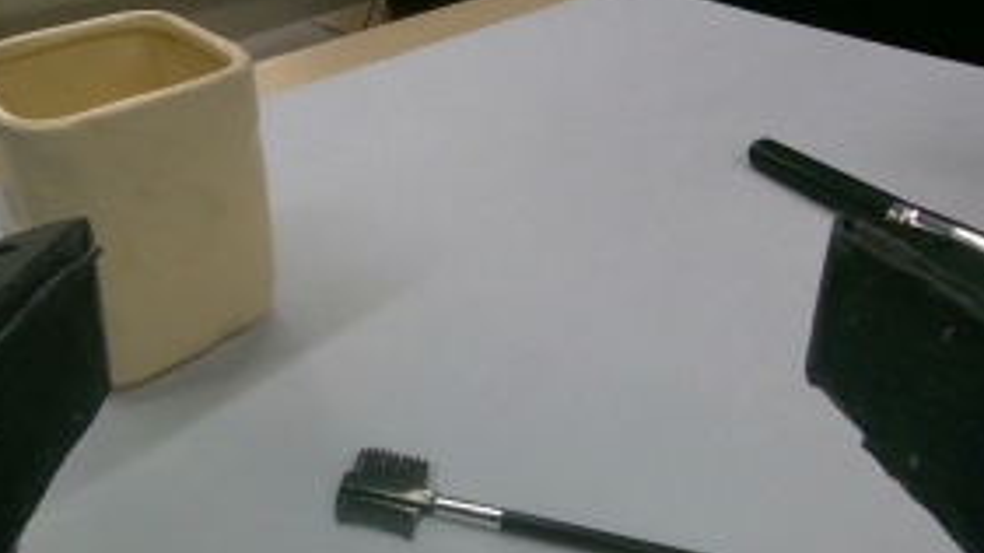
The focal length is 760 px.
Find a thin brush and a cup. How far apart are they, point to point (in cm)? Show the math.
Thin brush: at (621, 540), depth ≈ 21.6 cm
Cup: at (120, 187), depth ≈ 22.9 cm
Difference in the image plane ≈ 17.9 cm
Depth difference = 22.9 − 21.6 = 1.3 cm
Straight-line distance = √(difference in the image plane² + depth difference²) = √(17.9² + 1.3²) = 17.9 cm
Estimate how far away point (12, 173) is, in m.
0.223
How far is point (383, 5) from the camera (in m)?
2.015
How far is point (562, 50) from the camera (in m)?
0.542
